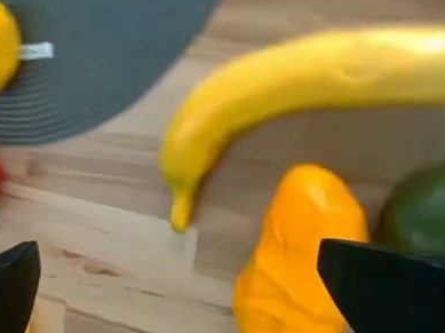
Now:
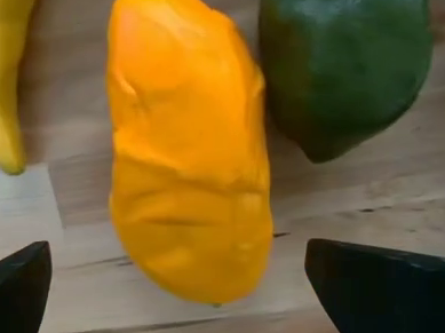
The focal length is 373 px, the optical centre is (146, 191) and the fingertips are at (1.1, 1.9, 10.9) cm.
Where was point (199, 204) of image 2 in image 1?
[295, 317]
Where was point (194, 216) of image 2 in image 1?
[289, 322]
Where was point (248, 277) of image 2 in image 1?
out of view
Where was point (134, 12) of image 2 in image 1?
[299, 188]
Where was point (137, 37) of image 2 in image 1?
[295, 206]
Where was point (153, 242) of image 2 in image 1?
[256, 321]
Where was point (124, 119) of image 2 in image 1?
[268, 249]
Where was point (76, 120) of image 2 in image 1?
[228, 211]
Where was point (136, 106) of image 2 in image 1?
[279, 247]
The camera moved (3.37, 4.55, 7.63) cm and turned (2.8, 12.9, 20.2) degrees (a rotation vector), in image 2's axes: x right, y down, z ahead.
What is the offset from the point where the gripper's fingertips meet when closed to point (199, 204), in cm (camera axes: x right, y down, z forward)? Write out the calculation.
In image 1: (295, 317)
Lens distortion: small
Without the rotation = (295, 317) rotated by (-2.8, -12.9, -20.2) degrees = (242, 285)
Disparity in y = 285 - 204 = 81 px
Pixels from centre = 285 - 191 = 94 px
Depth = (focal length × move down - pixels from centre × move ahead) / disparity = (373 × 4.55 - 94 × 7.63) / 81 = (1697.15 - 717.22) / 81 = 979.93 / 81 = 12.1 cm
Right of the camera = (x - centre x) × depth / focal length = (199 - 146) × 12.1 / 373 = 1.7 cm
Down from the camera = (y - centre y) × depth / focal length = (204 - 191) × 12.1 / 373 = 0.4 cm
From the fingertips = (right, down, depth) - fingertips = (1.7, 0.4, 12.1) - (1.1, 1.9, 10.9) = (0.6, -1.5, 1.2) cm
Between the fingers? no
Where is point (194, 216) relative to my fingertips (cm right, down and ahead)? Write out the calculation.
In image 1: (289, 322)
Lens distortion: small
Without the rotation = (289, 322) rotated by (-2.8, -12.9, -20.2) degrees = (238, 292)
Disparity in y = 292 - 216 = 76 px
Pixels from centre = 292 - 191 = 101 px
Depth = (focal length × move down - pixels from centre × move ahead) / disparity = (373 × 4.55 - 101 × 7.63) / 76 = (1697.15 - 770.63) / 76 = 926.52 / 76 = 12.2 cm
Right of the camera = (x - centre x) × depth / focal length = (194 - 146) × 12.2 / 373 = 1.6 cm
Down from the camera = (y - centre y) × depth / focal length = (216 - 191) × 12.2 / 373 = 0.8 cm
From the fingertips = (right, down, depth) - fingertips = (1.6, 0.8, 12.2) - (1.1, 1.9, 10.9) = (0.5, -1.1, 1.3) cm
Between the fingers? no
